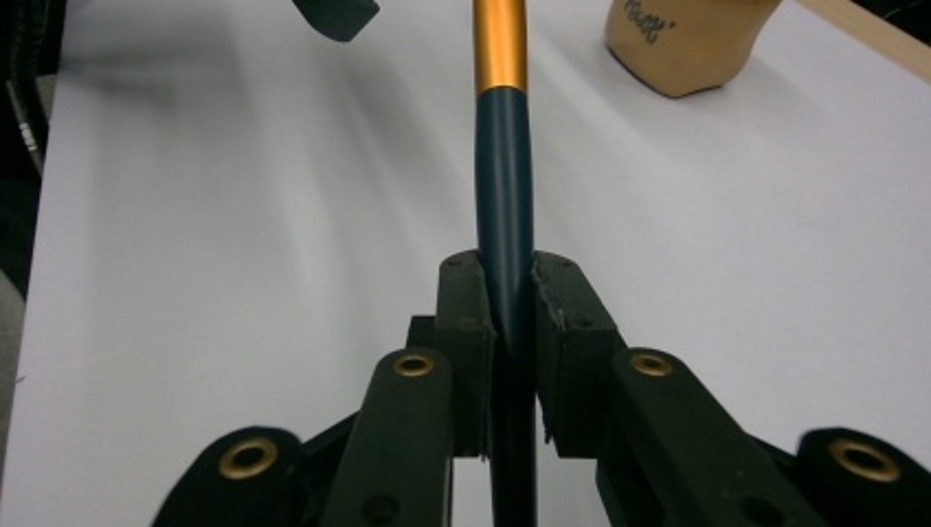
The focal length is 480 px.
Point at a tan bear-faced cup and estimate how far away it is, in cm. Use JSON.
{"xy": [679, 40], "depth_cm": 25.1}
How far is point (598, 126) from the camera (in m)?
0.255
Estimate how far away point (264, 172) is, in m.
0.219
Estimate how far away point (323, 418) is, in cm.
15.4
